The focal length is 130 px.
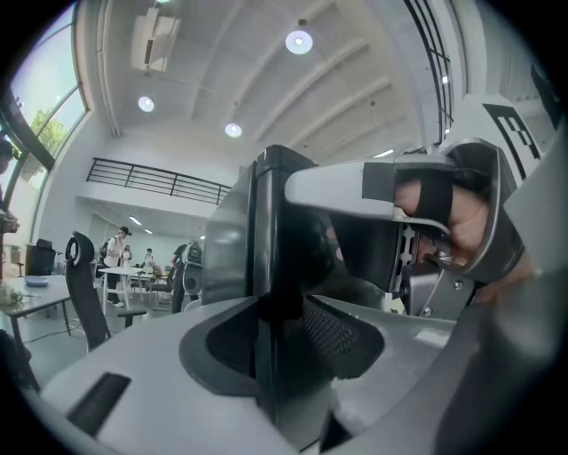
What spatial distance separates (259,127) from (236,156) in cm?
165.0

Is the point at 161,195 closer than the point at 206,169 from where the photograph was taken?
Yes

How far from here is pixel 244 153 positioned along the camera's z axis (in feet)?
17.897

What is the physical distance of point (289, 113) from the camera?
14.345 feet

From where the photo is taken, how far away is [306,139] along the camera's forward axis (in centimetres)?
552.9

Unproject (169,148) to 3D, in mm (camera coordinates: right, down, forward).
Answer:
(-3964, -2802, 3440)

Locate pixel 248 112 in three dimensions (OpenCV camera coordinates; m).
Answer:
(-1.393, -4.583, 4.212)

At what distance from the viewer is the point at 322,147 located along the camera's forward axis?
5854 millimetres

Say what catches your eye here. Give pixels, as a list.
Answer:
- fridge door (266,221)

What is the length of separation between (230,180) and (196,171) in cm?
131.1

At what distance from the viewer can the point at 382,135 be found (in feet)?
15.313

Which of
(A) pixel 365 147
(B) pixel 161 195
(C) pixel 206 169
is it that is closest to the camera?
(B) pixel 161 195

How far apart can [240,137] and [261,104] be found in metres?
1.846

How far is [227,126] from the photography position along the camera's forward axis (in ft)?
11.733

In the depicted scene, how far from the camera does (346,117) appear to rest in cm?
429.8

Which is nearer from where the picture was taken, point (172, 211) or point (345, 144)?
point (172, 211)

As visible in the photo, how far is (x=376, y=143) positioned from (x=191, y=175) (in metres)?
8.175

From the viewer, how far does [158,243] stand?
17.510 ft
